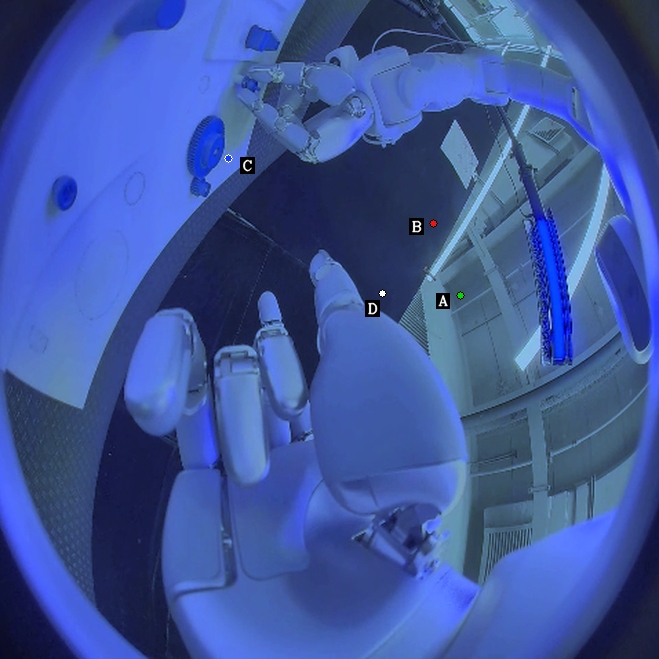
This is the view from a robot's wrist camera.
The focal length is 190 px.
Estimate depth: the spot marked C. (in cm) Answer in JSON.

{"answer_cm": 21.4}

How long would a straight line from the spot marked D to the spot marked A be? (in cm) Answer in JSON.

{"answer_cm": 259.6}

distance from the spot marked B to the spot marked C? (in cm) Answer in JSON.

{"answer_cm": 114.6}

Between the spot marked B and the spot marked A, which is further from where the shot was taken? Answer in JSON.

{"answer": "spot marked A"}

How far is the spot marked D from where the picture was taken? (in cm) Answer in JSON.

{"answer_cm": 119.7}

